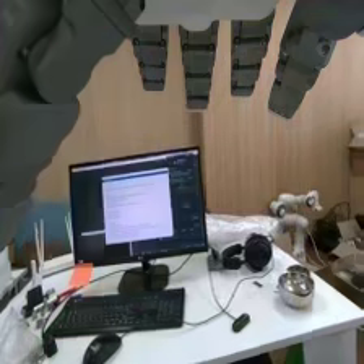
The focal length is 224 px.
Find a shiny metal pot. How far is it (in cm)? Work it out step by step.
Location: (296, 286)
Edges: (278, 286), (312, 286)
Apparent size = 312 − 278 = 34 px
Actual size ≈ 10.5 cm
Distance from the camera = focal length × actual size / apparent size = 224 × 10.5 / 34 = 69.2 cm
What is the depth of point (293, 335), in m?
0.605
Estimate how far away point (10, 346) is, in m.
0.551
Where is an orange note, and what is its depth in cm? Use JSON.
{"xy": [80, 276], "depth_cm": 86.5}
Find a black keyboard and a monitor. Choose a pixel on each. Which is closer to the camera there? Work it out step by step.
Black keyboard: at (117, 312), depth ≈ 75.0 cm
Monitor: at (139, 211), depth ≈ 91.3 cm
Compare the depths: 75.0 < 91.3
Closer: black keyboard
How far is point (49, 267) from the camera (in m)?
1.111
